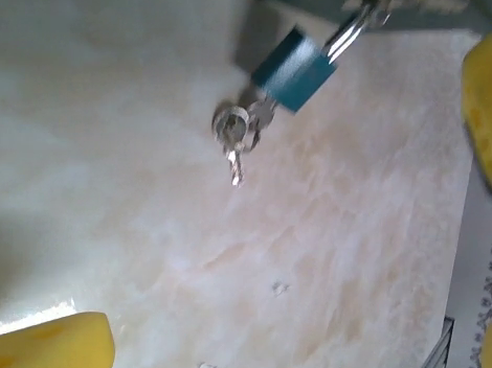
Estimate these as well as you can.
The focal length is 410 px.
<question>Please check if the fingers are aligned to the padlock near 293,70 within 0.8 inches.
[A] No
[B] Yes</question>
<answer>[A]</answer>
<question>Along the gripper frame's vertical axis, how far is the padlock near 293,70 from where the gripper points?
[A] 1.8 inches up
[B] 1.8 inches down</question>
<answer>[A]</answer>
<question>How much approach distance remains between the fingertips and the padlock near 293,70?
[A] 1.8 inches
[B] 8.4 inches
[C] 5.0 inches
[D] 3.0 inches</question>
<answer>[D]</answer>
